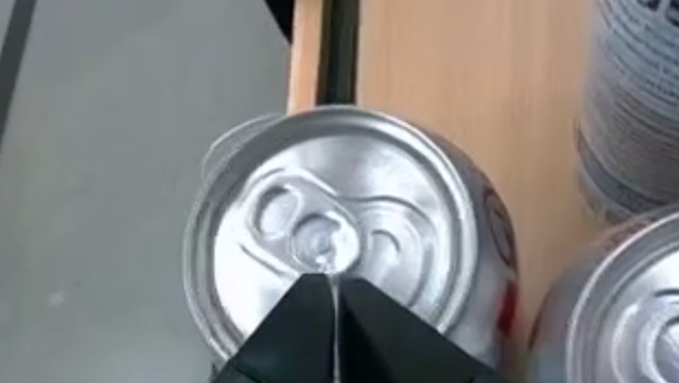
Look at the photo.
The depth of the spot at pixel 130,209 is 145 cm.
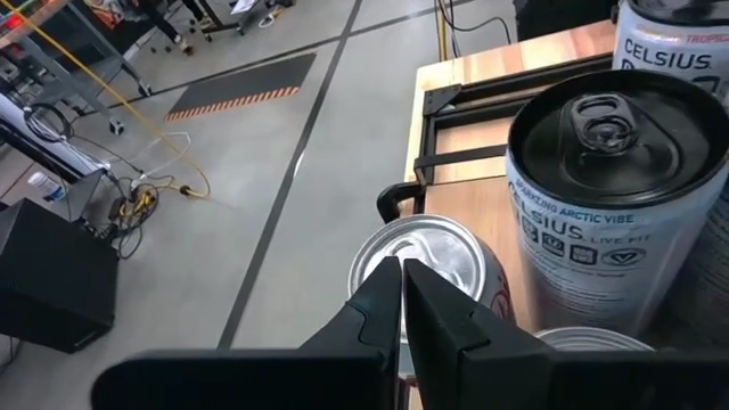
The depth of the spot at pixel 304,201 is 187 cm.
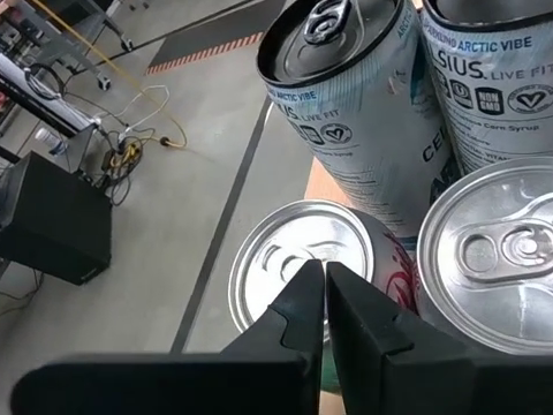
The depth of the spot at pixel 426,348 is 6 cm.
